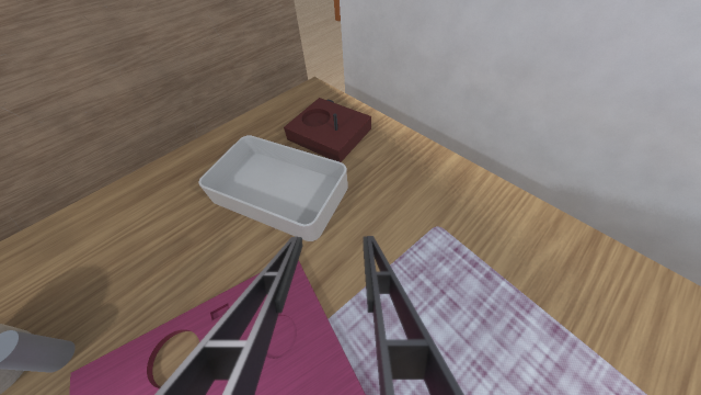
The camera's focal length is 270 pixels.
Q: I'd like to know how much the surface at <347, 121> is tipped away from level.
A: 0°
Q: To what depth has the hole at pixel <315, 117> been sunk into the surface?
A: 0.8 cm
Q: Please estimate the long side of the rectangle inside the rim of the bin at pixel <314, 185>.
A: 15.9 cm
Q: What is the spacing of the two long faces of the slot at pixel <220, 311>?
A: 0.8 cm
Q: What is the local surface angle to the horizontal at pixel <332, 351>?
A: 0°
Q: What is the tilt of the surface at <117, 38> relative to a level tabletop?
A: 90°
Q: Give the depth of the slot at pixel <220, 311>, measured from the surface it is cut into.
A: 0.5 cm
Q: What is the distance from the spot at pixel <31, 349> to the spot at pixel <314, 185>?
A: 29.1 cm
